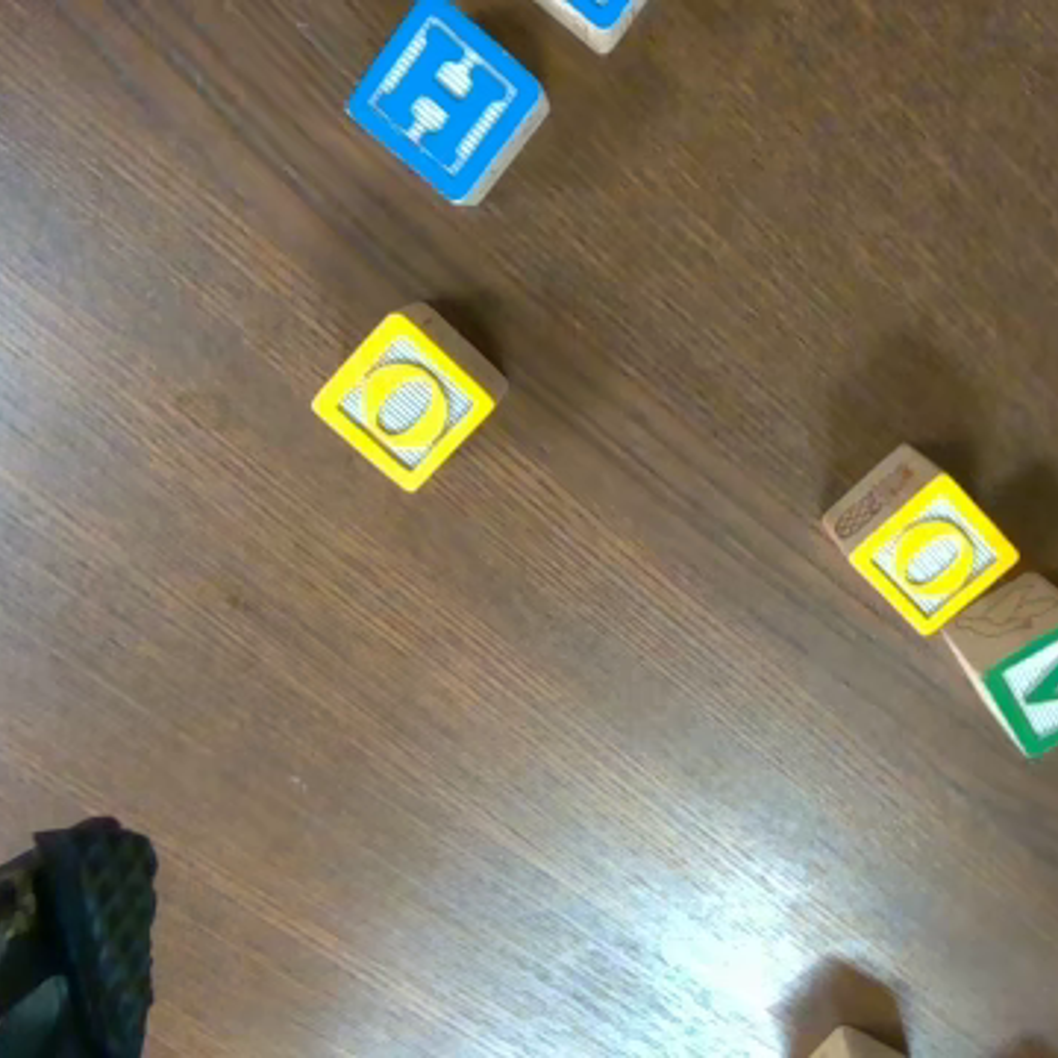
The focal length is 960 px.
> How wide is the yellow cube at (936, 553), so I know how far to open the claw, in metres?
Something like 0.040 metres.
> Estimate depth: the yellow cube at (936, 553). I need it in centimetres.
Maybe 22.5 centimetres.
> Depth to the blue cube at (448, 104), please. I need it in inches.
Its depth is about 7.6 inches.
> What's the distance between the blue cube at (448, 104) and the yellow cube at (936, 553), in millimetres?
Looks like 147 millimetres.
